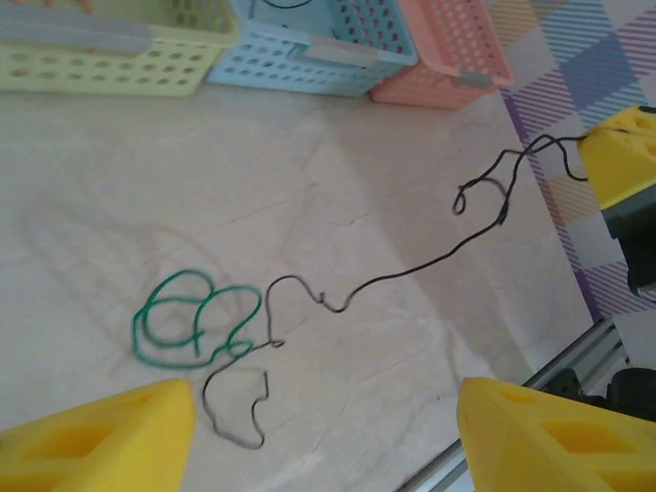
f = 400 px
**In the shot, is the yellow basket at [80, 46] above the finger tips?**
Yes.

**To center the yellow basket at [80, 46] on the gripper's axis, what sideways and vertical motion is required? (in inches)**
Go 5.2 inches left and 3.0 inches up.

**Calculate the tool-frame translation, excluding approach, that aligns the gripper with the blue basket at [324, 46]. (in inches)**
Move 0.1 inches right and 3.0 inches up.

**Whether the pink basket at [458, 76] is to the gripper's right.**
Yes

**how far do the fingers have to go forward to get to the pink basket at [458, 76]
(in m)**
It's 0.412 meters.

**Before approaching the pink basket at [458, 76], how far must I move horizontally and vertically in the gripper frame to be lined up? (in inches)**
Move the gripper 6.0 inches right and 1.9 inches up.

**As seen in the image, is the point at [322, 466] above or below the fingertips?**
The point at [322, 466] appears below the fingertips in the image.

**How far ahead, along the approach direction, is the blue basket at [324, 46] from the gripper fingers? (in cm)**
29.0 centimeters forward.

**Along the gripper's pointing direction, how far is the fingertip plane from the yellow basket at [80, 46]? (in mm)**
Looks like 177 millimeters.

